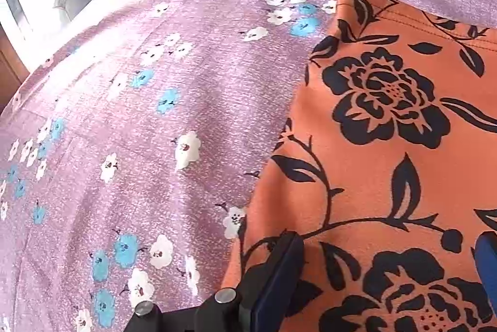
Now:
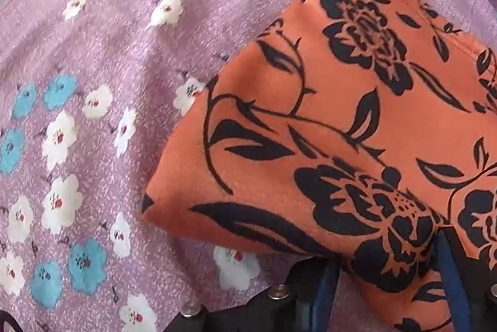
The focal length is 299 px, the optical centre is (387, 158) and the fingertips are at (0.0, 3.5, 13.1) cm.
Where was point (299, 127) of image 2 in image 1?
[334, 238]
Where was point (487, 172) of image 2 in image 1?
out of view
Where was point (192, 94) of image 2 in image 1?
[237, 221]
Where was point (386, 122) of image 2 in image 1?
[430, 185]
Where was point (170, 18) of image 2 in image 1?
[191, 156]
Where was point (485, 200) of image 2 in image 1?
out of view
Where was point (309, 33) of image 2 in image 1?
[319, 126]
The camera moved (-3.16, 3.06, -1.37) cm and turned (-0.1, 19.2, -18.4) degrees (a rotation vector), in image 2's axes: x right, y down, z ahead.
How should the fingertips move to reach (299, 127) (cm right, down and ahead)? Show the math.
Same point in image 1: (334, 238)
Lens distortion: small
With the camera's turn undone = (334, 238) rotated by (0.1, -19.2, 18.4) degrees = (194, 207)
Parallax in x = 194 − 299 = -105 px
Pixels from centre = 194 − 387 = -193 px
Depth = (focal length × move right − pixels from centre × move ahead) ÷ parallax = (299 × (-3.16) − (-193) × (-1.37)) ÷ (-105) = (-944.84 − 264.41) ÷ (-105) = -1209.25 ÷ (-105) = 11.5 cm
Right of the camera = (x − centre x) × depth ÷ focal length = (299 − 387) × 11.5 ÷ 299 = -3.4 cm
Down from the camera = (y − centre y) × depth ÷ focal length = (127 − 158) × 11.5 ÷ 299 = -1.2 cm
Offset = (right, down, depth) − fingertips = (-3.4, -1.2, 11.5) − (0.0, 3.5, 13.1) = (-3.4, -4.7, -1.6) cm
Between the fingers? no
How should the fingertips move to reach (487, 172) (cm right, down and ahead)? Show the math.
Same point in image 1: out of view, so can't triangulate
Depth ≈ 17.6 cm
Right of the camera ≈ 6.1 cm
Down from the camera ≈ 0.9 cm
Offset = (right, down, depth) − fingertips = (6.1, 0.9, 17.6) − (0.0, 3.5, 13.1) = (6.1, -2.6, 4.5) cm
Between the fingers? no
